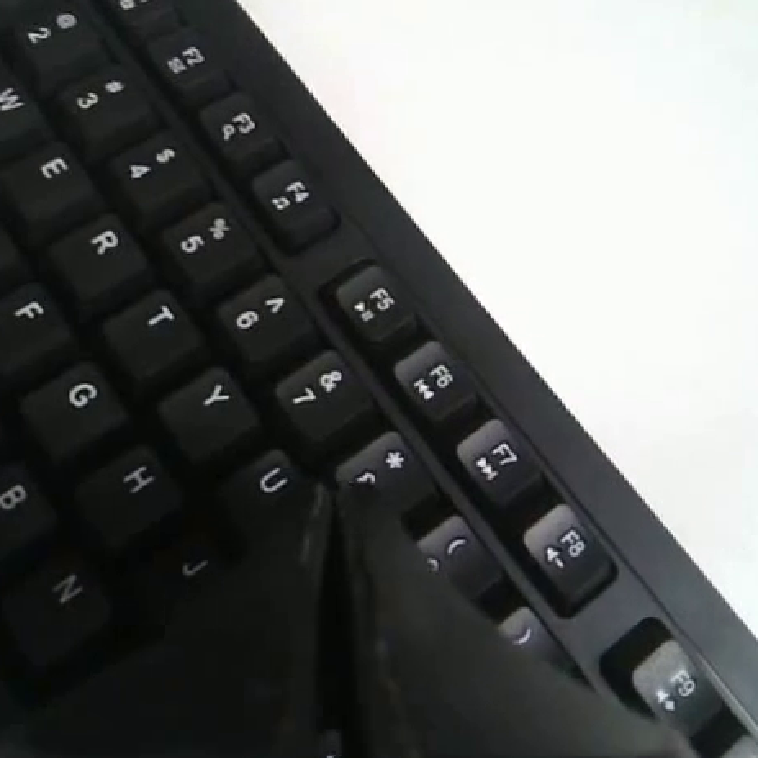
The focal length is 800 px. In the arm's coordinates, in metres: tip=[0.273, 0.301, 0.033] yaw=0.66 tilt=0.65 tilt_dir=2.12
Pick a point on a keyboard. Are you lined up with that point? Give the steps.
Keyboard: at (120, 303)
Spot straight below the gripper: (318, 584)
Error right in the image ≈ -0.038 m
Error up in the image ≈ 0.051 m
Image right, in the arm's axes = (cos(yaw), sin(yaw)) = (cos(0.66), sin(0.66)) = (0.790, 0.613)
Image up, in the arm's axes = (-sin(yaw), cos(yaw)) = (-0.613, 0.790)
Move = error right × image right + error up × image up = -0.038 × (0.790, 0.613) + 0.051 × (-0.613, 0.790) = (-0.061, 0.017) m
Goal = tip + move = (0.273, 0.301) + (-0.061, 0.017) = (0.212, 0.318) m
Distance to move = √((-0.061)² + 0.017²) = 0.063 m
Lined up (within 0.02 m)? 0.063 ≥ 0.02, so no
